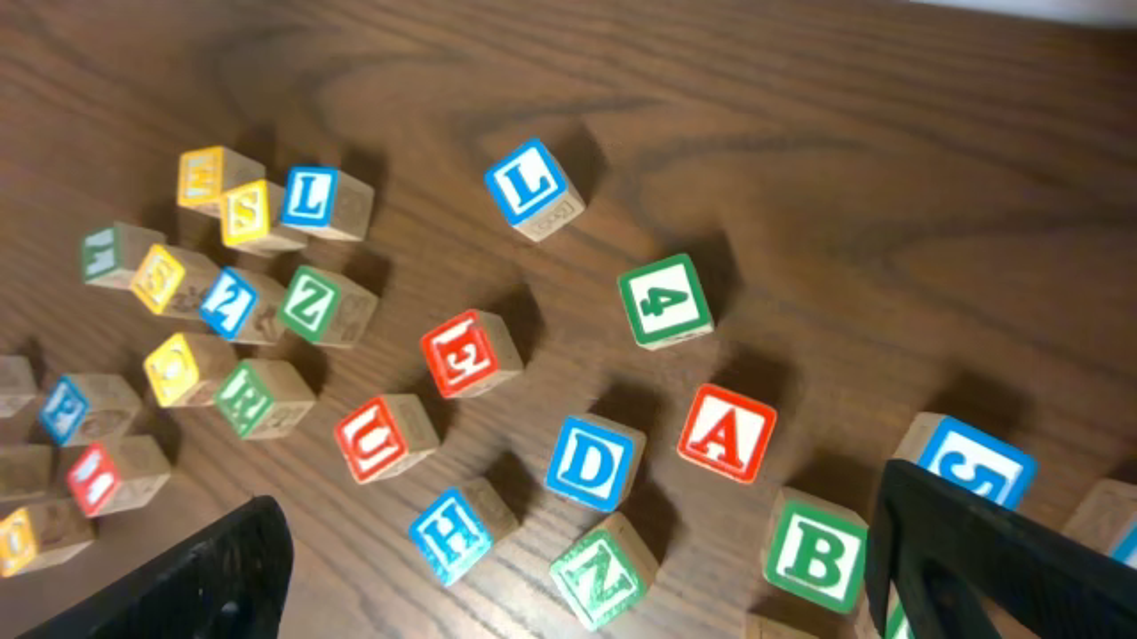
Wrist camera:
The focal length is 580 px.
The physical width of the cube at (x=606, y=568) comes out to 3.9cm.
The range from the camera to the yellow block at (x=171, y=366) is 30.2cm.
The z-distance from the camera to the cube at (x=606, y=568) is 22.2cm.
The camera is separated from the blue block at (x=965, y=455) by 19.1cm.
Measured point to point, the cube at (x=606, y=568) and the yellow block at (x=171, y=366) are 24.8cm apart.
